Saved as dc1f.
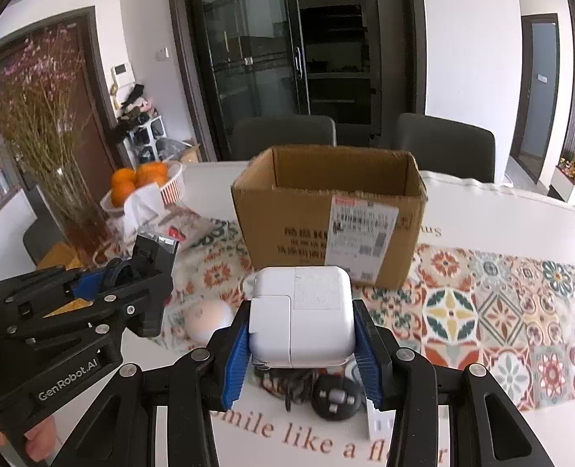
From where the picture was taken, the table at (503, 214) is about 0.431 m away.
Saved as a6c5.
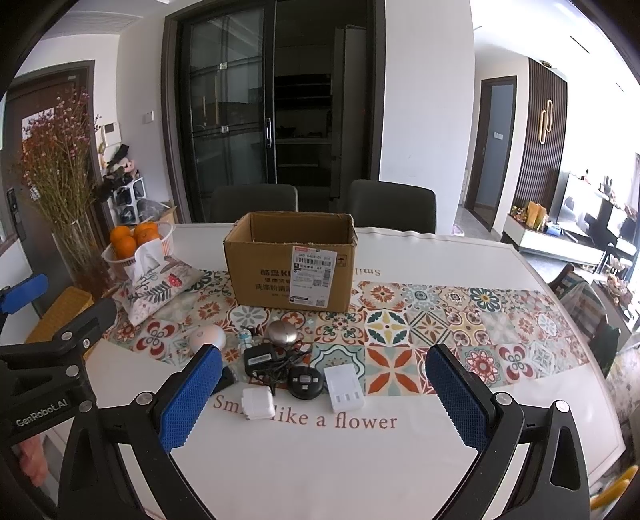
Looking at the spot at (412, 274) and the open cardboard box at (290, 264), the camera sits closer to the open cardboard box at (290, 264).
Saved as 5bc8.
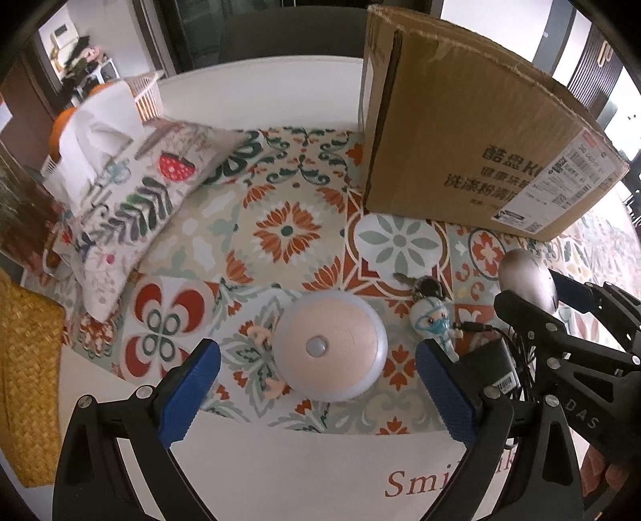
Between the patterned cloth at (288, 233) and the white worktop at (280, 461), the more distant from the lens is the patterned cloth.
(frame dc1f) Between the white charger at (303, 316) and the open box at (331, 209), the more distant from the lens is the open box.
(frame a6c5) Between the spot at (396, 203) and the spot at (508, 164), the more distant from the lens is the spot at (508, 164).
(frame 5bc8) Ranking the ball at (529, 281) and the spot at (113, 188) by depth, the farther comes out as the spot at (113, 188).
